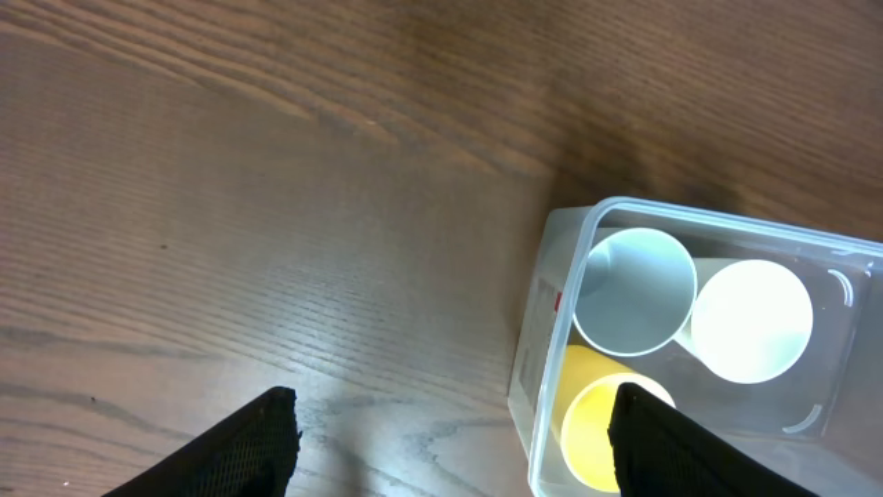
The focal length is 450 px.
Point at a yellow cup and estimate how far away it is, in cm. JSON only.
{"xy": [593, 374], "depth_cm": 27.5}
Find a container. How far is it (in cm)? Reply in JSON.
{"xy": [802, 420], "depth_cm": 39.4}
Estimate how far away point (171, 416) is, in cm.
32.6
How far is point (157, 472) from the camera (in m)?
0.06
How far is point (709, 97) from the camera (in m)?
0.34
